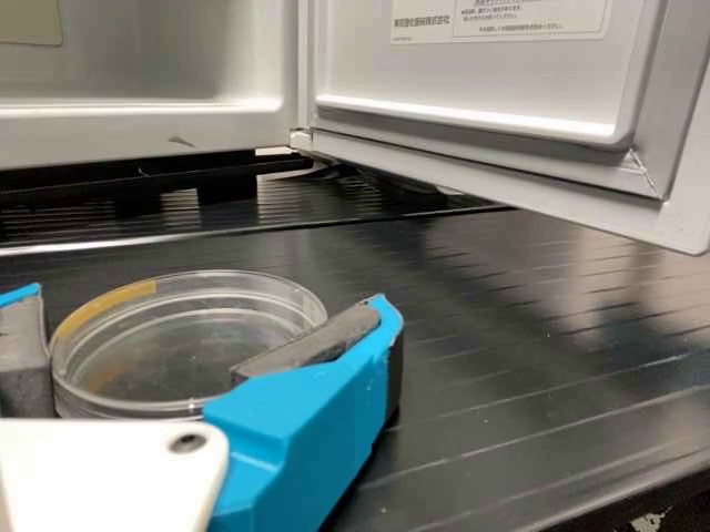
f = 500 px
**Depth estimate for the point at <346, 252>, please. In millimetres, please.**
The point at <346, 252> sits about 325 mm away.

**Less than 200 mm from the camera: is that where the point at <347, 43> is? Reply YES or NO.**
NO.

**Please verify whether the lens is less than 120 mm from the point at <585, 468>. Reply YES or NO.**
NO.

**What's the z-distance of the point at <636, 422> from the camera in millimetres?**
About 177 mm.

